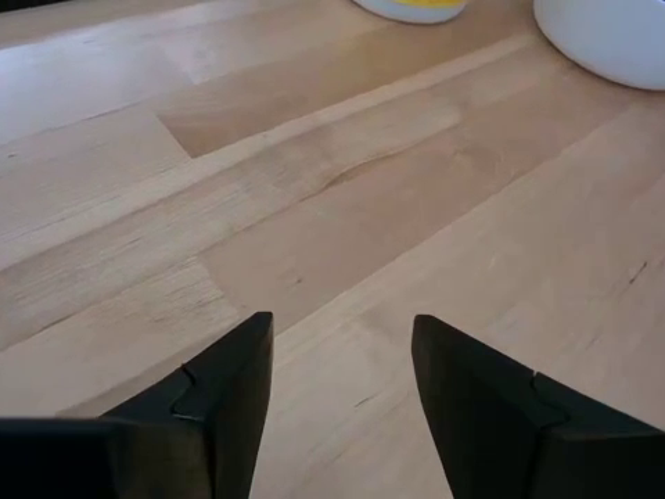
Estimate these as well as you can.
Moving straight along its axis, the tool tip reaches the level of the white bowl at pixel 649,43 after 218 mm.
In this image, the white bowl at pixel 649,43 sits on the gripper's right.
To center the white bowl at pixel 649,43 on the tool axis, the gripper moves 213 mm to the right and 85 mm up.
